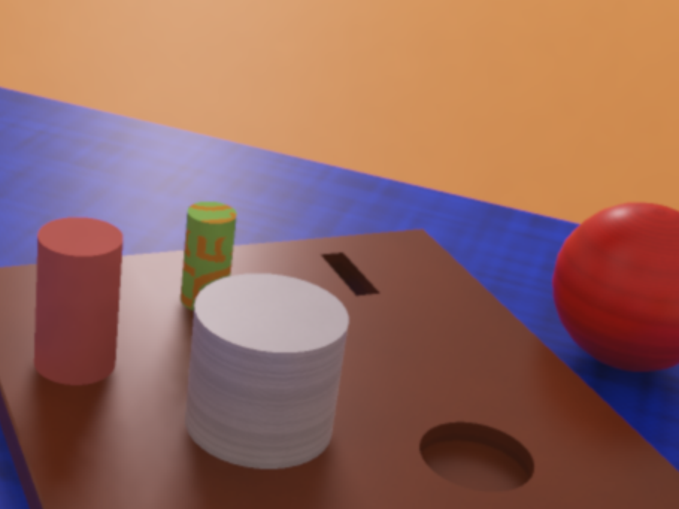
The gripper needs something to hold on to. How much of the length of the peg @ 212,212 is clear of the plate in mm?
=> 23
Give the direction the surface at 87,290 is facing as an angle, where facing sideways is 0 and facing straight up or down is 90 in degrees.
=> 0
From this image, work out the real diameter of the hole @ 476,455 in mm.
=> 23
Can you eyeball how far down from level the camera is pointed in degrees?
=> 27
